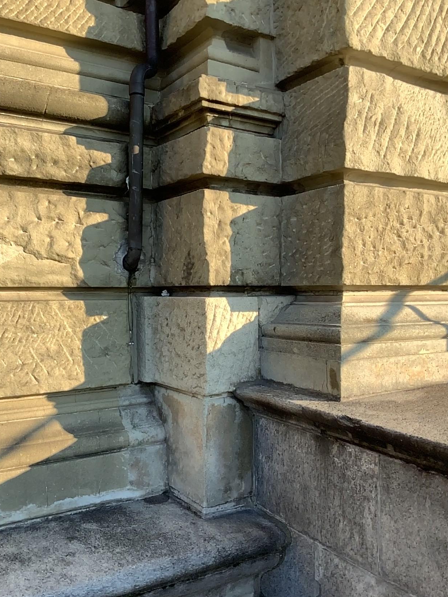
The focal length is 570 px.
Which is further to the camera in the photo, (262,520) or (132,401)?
(132,401)

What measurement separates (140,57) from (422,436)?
7.64 ft

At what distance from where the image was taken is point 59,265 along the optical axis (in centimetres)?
277

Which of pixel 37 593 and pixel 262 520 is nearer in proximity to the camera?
pixel 37 593

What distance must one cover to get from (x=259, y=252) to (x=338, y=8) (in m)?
1.13

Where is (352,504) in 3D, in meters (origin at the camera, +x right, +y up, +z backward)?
(0.50, -0.80, -2.23)

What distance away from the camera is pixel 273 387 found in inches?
104

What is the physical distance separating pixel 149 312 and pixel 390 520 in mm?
1542

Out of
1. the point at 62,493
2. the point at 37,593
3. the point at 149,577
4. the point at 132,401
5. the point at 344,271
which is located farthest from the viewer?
the point at 132,401

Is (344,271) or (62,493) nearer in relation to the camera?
(344,271)

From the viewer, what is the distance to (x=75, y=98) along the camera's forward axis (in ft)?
9.31

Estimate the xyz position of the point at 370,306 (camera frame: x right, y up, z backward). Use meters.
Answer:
(0.65, -0.04, -2.55)

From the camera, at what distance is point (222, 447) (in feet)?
8.92

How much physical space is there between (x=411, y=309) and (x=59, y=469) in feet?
5.90

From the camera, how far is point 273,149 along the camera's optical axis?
2.84 meters

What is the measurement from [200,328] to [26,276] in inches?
33.1

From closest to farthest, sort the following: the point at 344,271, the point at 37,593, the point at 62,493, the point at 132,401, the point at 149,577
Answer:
the point at 37,593 < the point at 149,577 < the point at 344,271 < the point at 62,493 < the point at 132,401

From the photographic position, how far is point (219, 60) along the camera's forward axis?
2.86 m

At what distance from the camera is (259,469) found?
2732 millimetres

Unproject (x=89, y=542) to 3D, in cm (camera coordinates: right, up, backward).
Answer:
(-56, -101, -239)

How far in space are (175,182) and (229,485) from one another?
147 cm

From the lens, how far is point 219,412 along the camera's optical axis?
2694 millimetres

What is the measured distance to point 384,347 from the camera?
8.10 ft
